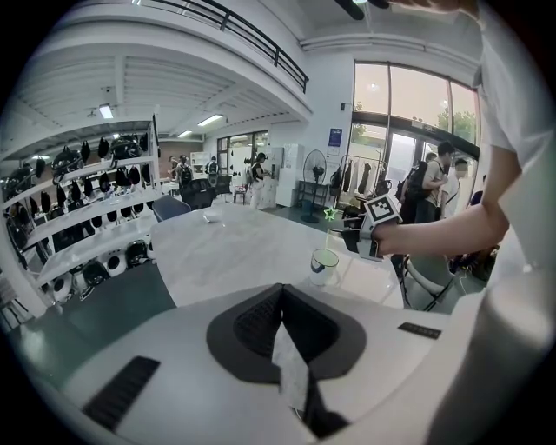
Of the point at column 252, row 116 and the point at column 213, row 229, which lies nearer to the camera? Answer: the point at column 213, row 229
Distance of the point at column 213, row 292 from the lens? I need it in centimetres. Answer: 31.1 centimetres
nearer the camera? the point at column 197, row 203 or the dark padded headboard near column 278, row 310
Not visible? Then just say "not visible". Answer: not visible
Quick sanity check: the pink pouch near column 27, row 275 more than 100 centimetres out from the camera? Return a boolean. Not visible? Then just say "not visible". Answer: not visible
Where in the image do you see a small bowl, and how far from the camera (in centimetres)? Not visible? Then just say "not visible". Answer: column 210, row 216, 67.8 centimetres
